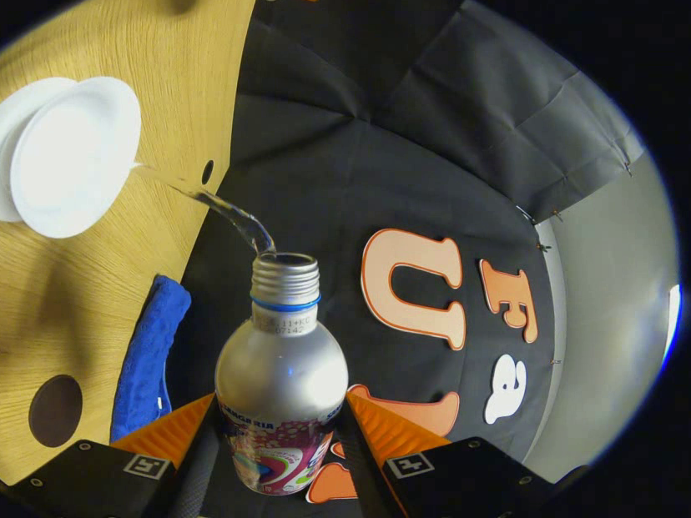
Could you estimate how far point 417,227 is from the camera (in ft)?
2.21

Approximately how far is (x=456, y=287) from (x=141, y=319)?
0.67m

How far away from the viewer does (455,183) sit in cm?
77.5

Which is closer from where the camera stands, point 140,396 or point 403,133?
point 140,396

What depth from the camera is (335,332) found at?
0.49 m

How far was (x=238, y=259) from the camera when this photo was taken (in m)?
0.51

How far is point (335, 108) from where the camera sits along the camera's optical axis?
642mm

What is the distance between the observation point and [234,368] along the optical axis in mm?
90

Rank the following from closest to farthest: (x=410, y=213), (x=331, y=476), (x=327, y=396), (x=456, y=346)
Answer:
(x=327, y=396) < (x=331, y=476) < (x=456, y=346) < (x=410, y=213)

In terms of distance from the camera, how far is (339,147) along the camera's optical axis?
659 millimetres

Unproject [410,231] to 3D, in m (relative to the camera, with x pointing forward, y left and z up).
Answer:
(0.660, -0.164, 0.078)

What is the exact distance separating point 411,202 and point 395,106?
0.32 metres

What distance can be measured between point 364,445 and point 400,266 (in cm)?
54.0

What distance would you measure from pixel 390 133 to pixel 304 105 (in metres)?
0.27

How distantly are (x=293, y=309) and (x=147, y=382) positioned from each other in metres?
0.36

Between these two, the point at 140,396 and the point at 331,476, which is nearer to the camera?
the point at 140,396

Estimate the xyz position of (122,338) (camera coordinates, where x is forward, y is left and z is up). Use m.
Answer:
(0.231, 0.268, -0.110)

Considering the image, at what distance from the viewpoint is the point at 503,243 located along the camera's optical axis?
2.711ft

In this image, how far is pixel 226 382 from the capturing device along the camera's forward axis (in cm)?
8.9

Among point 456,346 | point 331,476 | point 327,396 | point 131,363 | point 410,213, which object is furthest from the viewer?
point 410,213

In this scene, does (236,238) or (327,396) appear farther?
(236,238)

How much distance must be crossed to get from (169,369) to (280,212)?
1.418ft

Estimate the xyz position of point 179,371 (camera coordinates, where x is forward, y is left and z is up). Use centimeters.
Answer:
(38.1, 29.1, -23.5)
